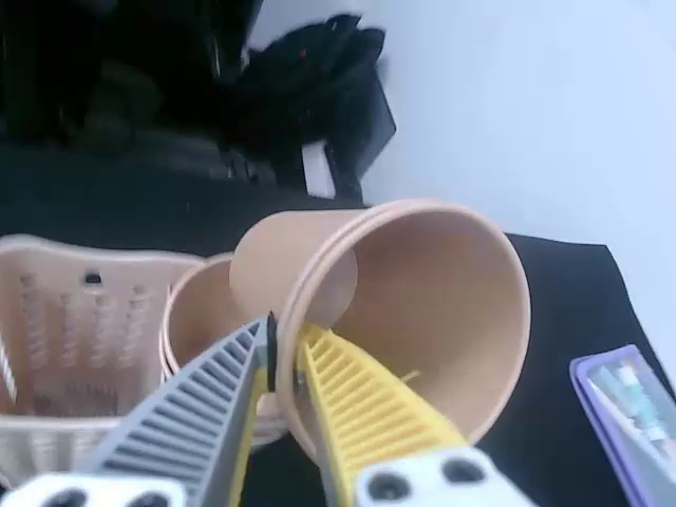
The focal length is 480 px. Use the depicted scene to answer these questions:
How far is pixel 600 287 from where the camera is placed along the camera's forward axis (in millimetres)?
760

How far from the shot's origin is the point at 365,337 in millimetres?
193

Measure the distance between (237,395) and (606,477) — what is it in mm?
624

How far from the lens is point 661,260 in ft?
2.486

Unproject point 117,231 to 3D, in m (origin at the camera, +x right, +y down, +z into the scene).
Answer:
(-0.197, -0.014, 0.456)

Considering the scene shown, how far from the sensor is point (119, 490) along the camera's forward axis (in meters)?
0.069

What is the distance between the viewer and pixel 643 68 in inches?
30.13

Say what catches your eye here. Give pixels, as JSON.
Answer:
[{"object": "nested cups", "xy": [194, 317]}]

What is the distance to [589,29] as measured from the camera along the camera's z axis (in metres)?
0.829

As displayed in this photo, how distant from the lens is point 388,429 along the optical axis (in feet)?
0.298

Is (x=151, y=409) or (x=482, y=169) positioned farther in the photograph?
(x=482, y=169)

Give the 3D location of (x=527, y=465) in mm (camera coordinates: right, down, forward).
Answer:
(216, 233, 515)

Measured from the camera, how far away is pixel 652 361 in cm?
71.8

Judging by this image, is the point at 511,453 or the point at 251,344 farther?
the point at 511,453

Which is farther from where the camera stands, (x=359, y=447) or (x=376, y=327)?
(x=376, y=327)

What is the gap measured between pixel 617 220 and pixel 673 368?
24.7 centimetres

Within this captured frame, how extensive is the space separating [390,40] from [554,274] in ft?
2.631

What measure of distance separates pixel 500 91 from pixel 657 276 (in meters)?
0.460
